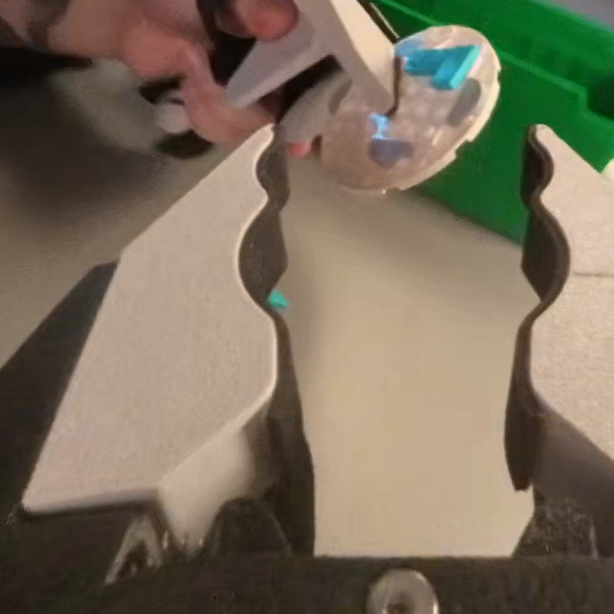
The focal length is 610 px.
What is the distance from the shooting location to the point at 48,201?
0.937 feet

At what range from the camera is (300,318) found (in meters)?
0.269

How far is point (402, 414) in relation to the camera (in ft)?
0.804

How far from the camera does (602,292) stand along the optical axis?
82 millimetres

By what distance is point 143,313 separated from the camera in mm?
91

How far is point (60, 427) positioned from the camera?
7.9 centimetres

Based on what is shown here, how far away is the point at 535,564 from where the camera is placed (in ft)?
0.184

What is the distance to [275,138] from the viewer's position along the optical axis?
0.123m
